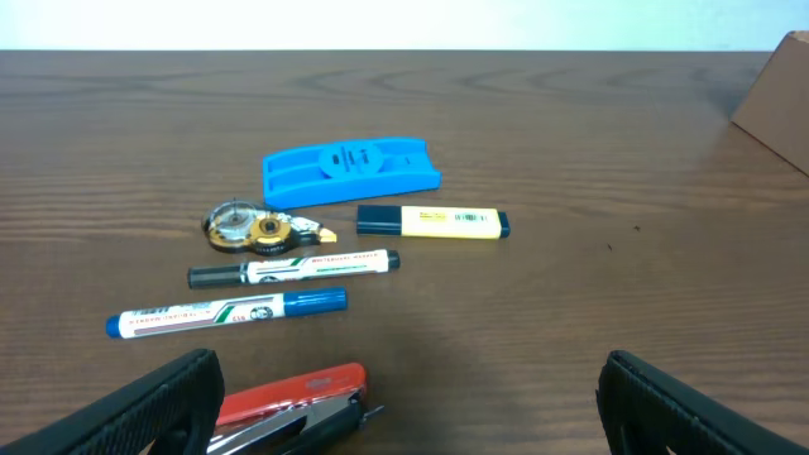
Give the lateral move that would center the gripper on the gold-geared tape dispenser. I need it in centimetres.
=> left: 12.0 centimeters
Along the approach axis only, how far from the fingertips to the gold-geared tape dispenser? I need it in centimetres.
=> around 19.9 centimeters
